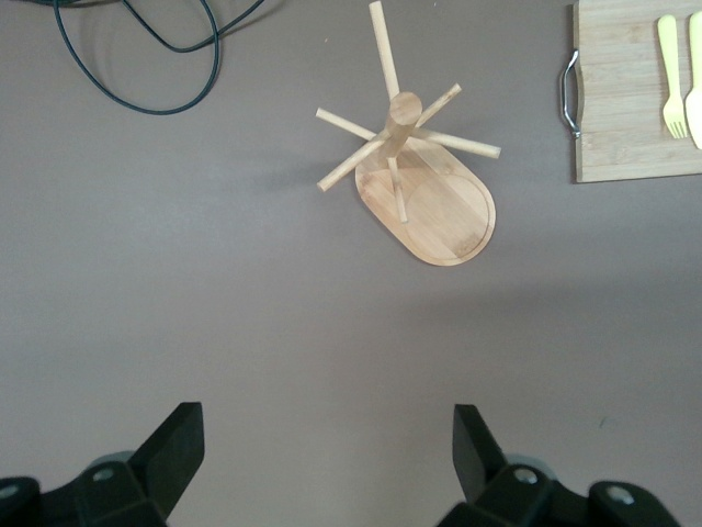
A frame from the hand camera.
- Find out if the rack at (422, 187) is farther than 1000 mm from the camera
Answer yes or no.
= No.
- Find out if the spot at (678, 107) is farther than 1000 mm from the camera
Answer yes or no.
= No.
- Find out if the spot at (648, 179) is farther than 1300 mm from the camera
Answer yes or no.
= No.
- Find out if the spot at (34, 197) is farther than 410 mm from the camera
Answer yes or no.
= Yes.
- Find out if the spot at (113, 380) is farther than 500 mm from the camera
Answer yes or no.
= Yes.
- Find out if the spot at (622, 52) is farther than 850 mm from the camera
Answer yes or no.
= No.
